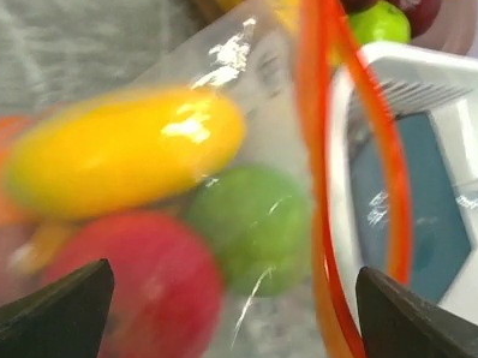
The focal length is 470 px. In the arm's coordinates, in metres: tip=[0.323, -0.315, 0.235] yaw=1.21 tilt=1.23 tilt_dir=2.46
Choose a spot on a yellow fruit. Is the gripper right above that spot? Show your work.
Yellow fruit: pixel (111, 153)
Where the gripper would land: (144, 285)
Offset right in the image ≈ -0.018 m
Offset up in the image ≈ 0.052 m
Image right, in the arm's axes = (cos(yaw), sin(yaw)) = (cos(1.21), sin(1.21)) = (0.353, 0.936)
Image up, in the arm's axes = (-sin(yaw), cos(yaw)) = (-0.936, 0.353)
Move = offset right · image right + offset up · image up = -0.018 · (0.353, 0.936) + 0.052 · (-0.936, 0.353) = (-0.055, 0.002) m
Target = tip + move = (0.323, -0.315) + (-0.055, 0.002) = (0.268, -0.313) m
Distance to move = √((-0.055)² + 0.002²) = 0.055 m
Lined up (within 0.02 m)? 0.055 ≥ 0.02, so no
